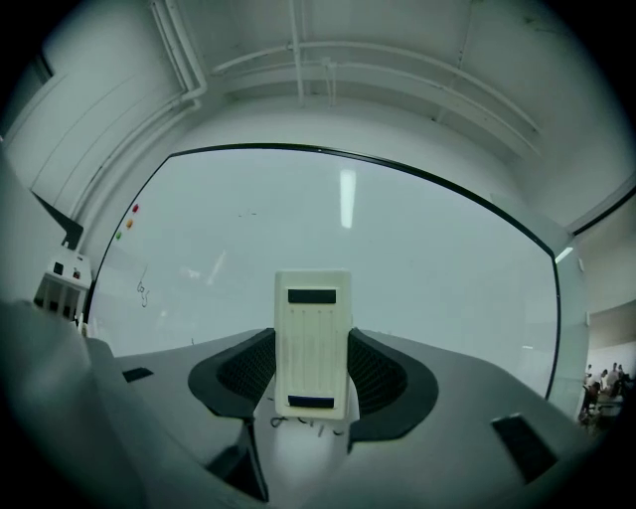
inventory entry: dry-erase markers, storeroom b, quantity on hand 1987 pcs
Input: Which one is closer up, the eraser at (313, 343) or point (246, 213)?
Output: The eraser at (313, 343).
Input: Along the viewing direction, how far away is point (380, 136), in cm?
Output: Roughly 35 cm.
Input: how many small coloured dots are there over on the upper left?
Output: there are three of them.
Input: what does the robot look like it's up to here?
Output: wiping off some writing
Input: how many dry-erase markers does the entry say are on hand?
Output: 1987 pcs
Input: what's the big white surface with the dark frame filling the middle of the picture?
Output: a whiteboard
